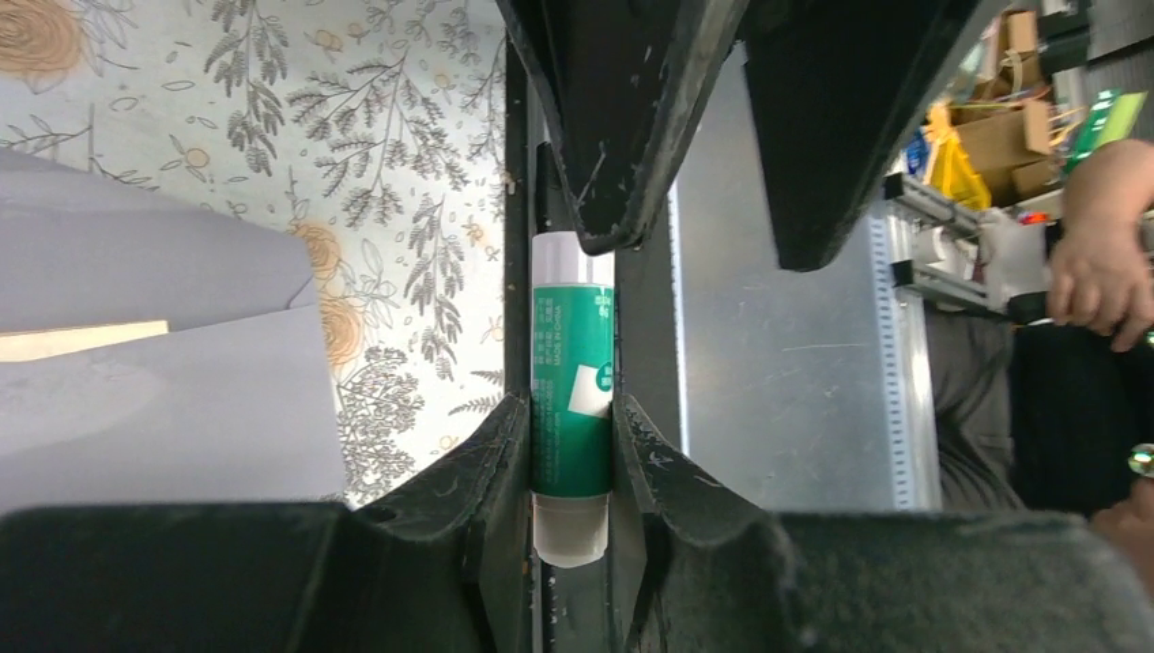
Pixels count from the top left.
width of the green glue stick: 1.8 centimeters.
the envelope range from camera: 25.7 centimeters.
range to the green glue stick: 13.1 centimeters.
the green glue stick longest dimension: 7.7 centimeters.
